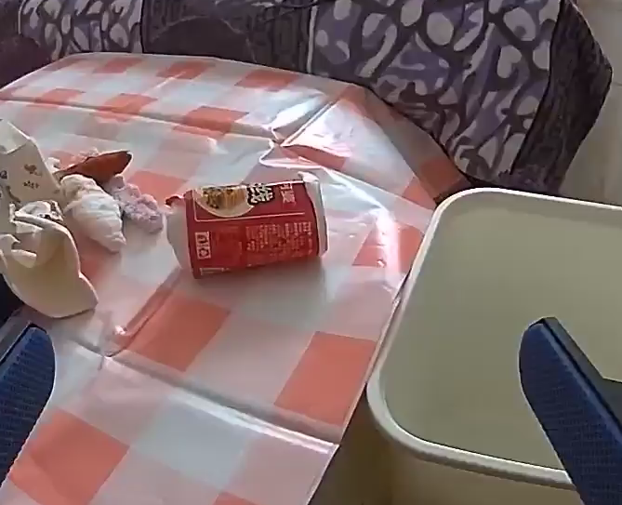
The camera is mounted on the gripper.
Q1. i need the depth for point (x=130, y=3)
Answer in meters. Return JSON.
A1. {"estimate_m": 0.726}

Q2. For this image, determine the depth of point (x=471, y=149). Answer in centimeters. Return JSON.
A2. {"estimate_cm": 57.3}

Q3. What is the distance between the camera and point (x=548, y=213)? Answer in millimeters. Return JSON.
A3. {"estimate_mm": 399}

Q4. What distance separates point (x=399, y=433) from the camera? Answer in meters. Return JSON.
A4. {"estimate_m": 0.274}

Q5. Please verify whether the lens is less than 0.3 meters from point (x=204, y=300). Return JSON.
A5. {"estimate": false}

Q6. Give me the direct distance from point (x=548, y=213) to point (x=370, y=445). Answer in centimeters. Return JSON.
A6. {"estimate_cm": 21.5}

